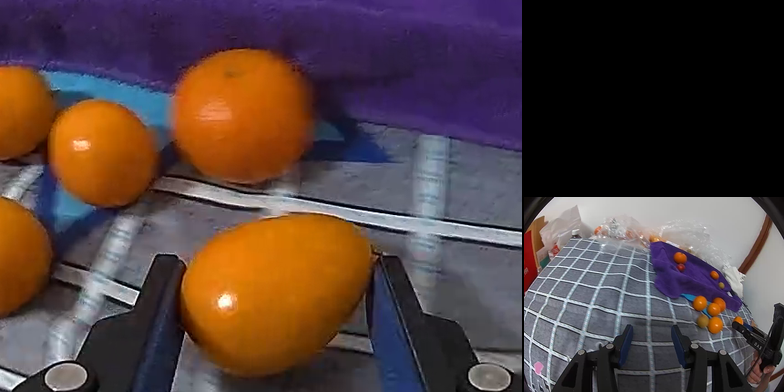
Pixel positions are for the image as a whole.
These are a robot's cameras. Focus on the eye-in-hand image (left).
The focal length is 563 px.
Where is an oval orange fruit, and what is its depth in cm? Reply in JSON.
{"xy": [275, 296], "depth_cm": 10.1}
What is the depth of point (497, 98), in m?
0.160
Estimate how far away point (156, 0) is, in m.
0.171
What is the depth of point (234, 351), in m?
0.100
